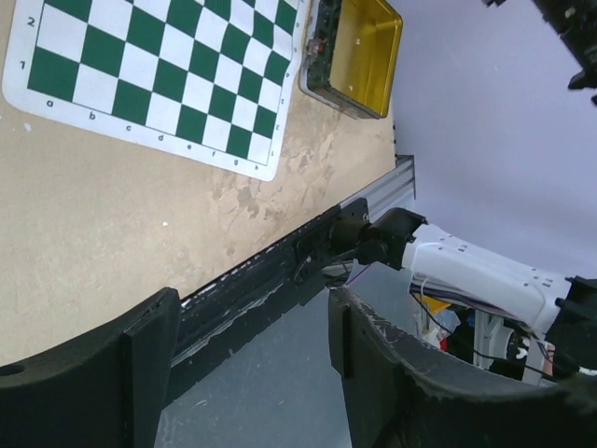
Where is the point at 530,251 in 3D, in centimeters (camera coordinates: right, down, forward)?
(43.9, 5.2, 77.6)

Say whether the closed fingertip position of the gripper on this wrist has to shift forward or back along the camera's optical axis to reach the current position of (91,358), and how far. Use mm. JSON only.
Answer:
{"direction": "back", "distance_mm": 69}

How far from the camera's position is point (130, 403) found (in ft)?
0.304

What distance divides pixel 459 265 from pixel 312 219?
9.05 inches

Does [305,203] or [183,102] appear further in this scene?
[305,203]

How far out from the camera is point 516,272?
0.510m

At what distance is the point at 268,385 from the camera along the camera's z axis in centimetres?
61.7

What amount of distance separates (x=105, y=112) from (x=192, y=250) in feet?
0.604

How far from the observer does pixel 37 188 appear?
347mm

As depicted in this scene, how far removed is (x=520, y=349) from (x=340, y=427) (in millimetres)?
864

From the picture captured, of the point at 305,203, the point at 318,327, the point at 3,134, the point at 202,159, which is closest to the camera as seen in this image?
the point at 3,134

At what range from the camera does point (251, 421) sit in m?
0.599

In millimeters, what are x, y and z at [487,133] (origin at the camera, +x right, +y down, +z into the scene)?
(343, -164, 743)

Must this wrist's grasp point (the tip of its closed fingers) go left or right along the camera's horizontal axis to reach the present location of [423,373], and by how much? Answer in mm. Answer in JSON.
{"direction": "right", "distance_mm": 37}

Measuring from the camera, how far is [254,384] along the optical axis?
1.940ft

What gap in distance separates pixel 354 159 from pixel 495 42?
0.295m

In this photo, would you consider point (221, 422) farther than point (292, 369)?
No

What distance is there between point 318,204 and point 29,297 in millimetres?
427

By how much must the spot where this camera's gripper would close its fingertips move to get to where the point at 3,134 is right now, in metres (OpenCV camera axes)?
(-0.233, -0.101, 0.175)

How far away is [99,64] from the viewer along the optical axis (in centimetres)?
37.1

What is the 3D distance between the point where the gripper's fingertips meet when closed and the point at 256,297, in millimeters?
435

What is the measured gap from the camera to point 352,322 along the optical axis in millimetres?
115

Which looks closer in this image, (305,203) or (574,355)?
(574,355)

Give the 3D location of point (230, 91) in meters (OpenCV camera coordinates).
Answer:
(-0.084, -0.163, 0.493)

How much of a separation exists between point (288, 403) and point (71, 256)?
0.441 m

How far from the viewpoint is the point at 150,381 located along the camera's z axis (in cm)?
10.7

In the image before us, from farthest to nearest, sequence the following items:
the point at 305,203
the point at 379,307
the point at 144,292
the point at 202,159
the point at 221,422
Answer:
the point at 379,307, the point at 305,203, the point at 221,422, the point at 202,159, the point at 144,292
